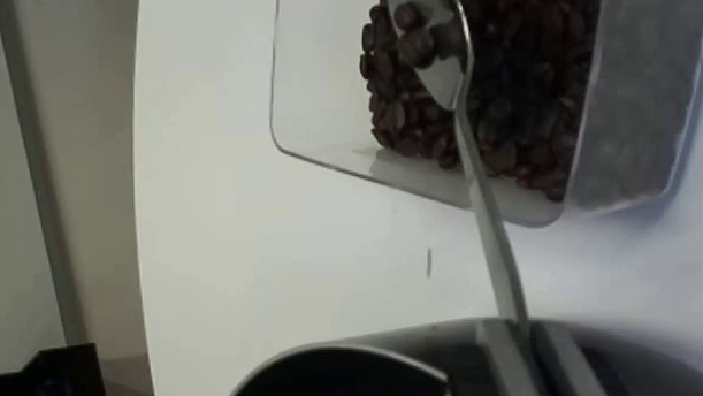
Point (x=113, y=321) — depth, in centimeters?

It's 133.5 centimeters away.

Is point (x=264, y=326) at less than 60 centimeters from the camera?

Yes

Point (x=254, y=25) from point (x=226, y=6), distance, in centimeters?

I get 3.5 centimeters.

